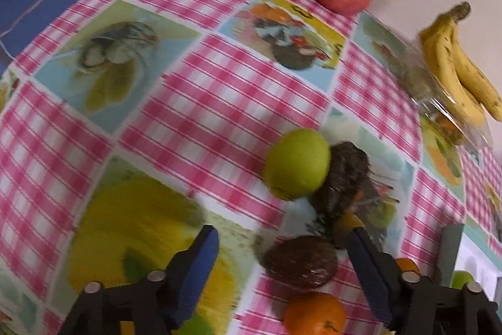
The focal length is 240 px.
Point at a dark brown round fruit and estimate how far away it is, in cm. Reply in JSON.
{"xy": [300, 263], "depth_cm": 12.8}
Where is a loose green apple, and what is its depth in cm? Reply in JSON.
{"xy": [297, 163], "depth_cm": 13.4}
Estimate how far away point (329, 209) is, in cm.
15.4
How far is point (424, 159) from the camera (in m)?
0.233
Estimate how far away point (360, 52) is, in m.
0.256
